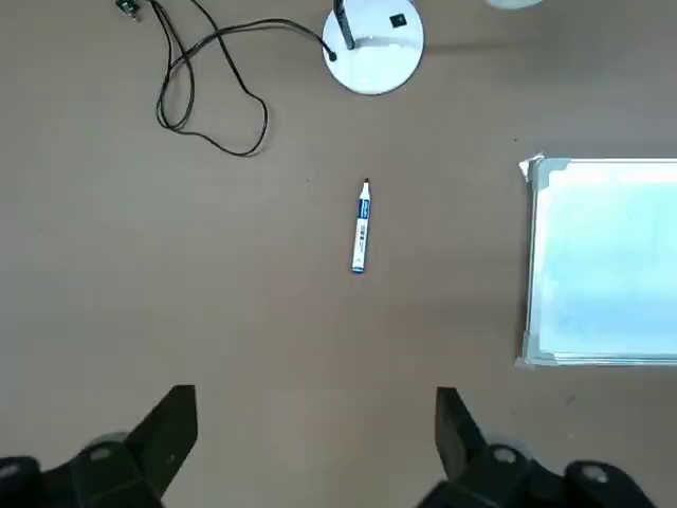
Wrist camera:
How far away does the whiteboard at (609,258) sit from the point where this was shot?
About 577 millimeters
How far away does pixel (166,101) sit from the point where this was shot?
About 593 millimeters
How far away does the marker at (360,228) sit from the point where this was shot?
About 589 millimeters
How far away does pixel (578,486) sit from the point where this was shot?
About 87 millimeters
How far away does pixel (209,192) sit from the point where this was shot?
About 604 millimeters
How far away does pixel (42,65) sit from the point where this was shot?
About 596 millimeters
